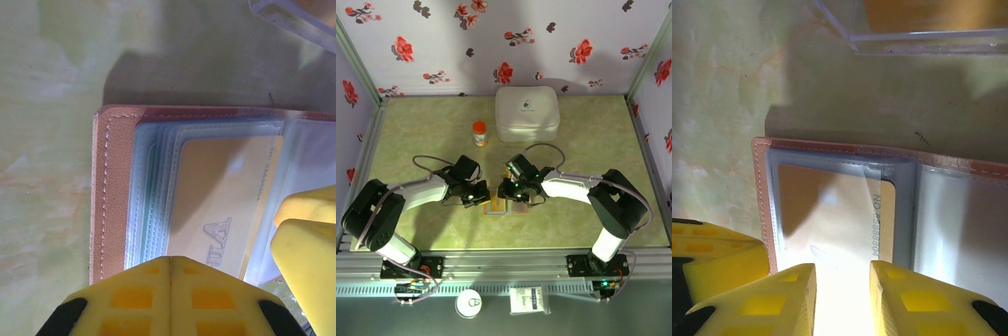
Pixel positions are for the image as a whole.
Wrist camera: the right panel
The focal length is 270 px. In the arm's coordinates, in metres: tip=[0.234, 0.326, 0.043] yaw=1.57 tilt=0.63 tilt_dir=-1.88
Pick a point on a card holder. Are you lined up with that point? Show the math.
Card holder: pixel (761, 196)
Spot straight below the gripper: (863, 255)
Offset right in the picture ≈ -0.073 m
Offset up in the picture ≈ 0.007 m
Picture right, in the arm's axes = (cos(yaw), sin(yaw)) = (cos(1.57), sin(1.57)) = (0.001, 1.000)
Picture up, in the arm's axes = (-sin(yaw), cos(yaw)) = (-1.000, 0.001)
Move = offset right * picture right + offset up * picture up = -0.073 * (0.001, 1.000) + 0.007 * (-1.000, 0.001) = (-0.007, -0.073) m
Goal = tip + move = (0.234, 0.326) + (-0.007, -0.073) = (0.227, 0.253) m
Length of the move = sqrt((-0.007)^2 + (-0.073)^2) = 0.073 m
Lined up (within 0.02 m)? 0.073 >= 0.02, so no
